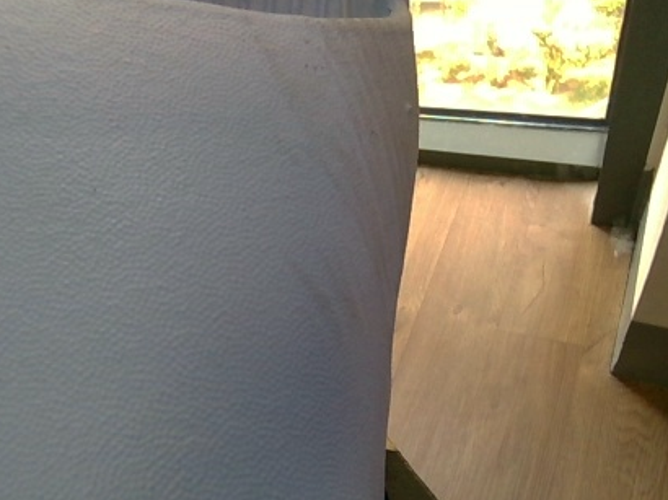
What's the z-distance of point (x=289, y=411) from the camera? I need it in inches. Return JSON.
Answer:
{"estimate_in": 2.6}
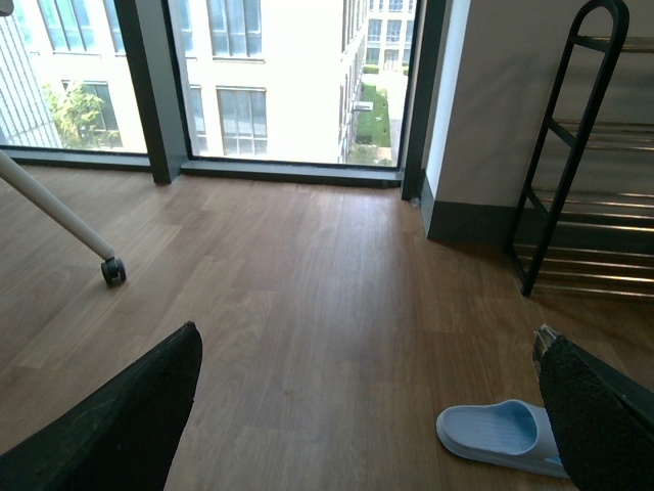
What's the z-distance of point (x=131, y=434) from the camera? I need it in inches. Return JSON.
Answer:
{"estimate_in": 2.8}
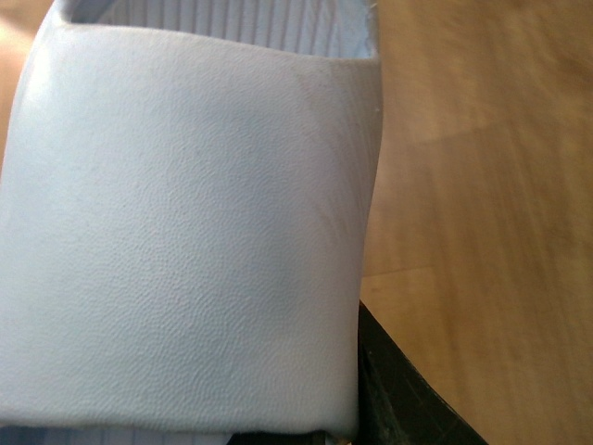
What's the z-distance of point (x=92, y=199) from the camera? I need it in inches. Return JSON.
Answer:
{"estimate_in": 2.4}
